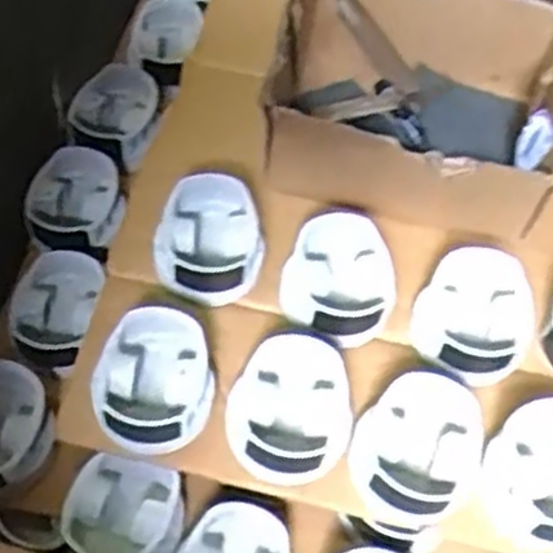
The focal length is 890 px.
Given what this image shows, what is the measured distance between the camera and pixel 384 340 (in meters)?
0.61

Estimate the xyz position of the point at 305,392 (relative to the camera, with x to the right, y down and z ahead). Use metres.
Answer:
(0.018, 0.072, 0.559)

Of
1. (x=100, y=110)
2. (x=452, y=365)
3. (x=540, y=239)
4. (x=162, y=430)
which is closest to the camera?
(x=162, y=430)

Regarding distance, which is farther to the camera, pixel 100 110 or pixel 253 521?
pixel 100 110

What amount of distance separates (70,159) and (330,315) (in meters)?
0.26

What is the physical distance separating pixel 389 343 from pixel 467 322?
53 millimetres

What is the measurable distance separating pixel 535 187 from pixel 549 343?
104mm

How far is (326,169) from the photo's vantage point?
63.0cm

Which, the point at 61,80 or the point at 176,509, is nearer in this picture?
the point at 176,509

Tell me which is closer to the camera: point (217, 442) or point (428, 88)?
point (217, 442)

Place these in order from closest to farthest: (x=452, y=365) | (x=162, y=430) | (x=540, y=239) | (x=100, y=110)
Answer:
1. (x=162, y=430)
2. (x=452, y=365)
3. (x=540, y=239)
4. (x=100, y=110)

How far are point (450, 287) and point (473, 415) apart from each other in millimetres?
94

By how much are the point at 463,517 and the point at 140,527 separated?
19.7 centimetres

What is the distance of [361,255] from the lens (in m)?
0.61

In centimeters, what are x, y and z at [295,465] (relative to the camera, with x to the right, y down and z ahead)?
(1.1, 10.9, 52.4)

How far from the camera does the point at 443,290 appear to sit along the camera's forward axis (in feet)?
1.97

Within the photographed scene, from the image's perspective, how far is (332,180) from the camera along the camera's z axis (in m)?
0.64

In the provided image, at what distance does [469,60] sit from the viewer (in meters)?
0.71

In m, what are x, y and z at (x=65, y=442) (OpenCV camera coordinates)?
(-0.133, 0.104, 0.563)

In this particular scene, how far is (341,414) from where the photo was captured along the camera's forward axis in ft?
1.82

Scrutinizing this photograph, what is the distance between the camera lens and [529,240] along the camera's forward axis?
651mm

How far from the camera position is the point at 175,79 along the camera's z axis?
0.73m
